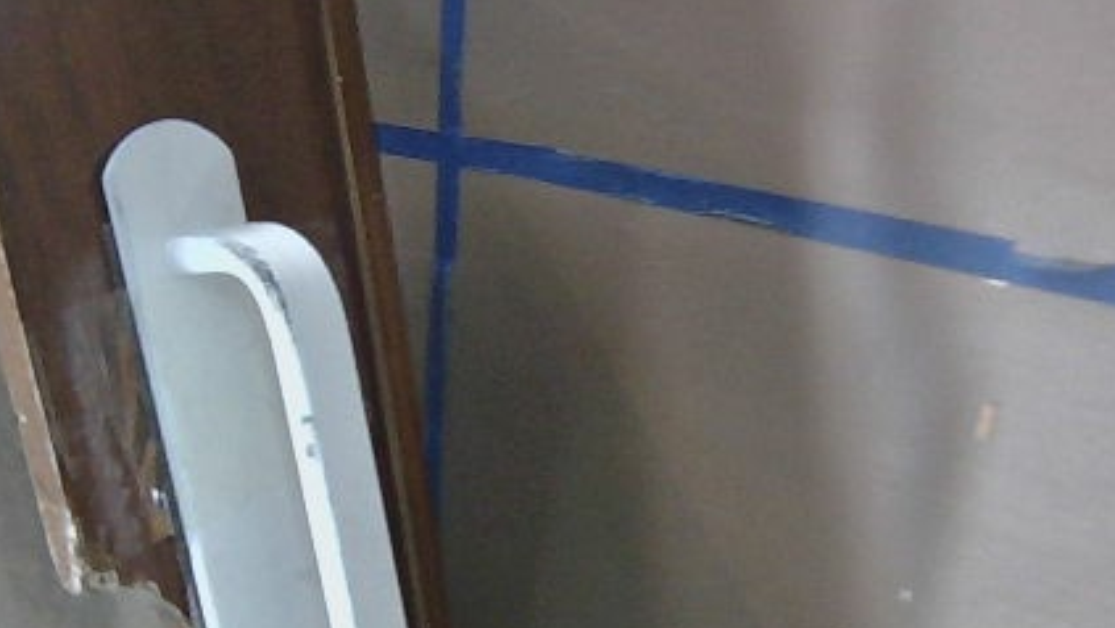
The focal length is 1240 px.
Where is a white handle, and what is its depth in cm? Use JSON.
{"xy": [235, 299], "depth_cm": 23.6}
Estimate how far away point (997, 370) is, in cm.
29.1
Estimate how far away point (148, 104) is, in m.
0.229
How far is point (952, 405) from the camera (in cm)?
30.0
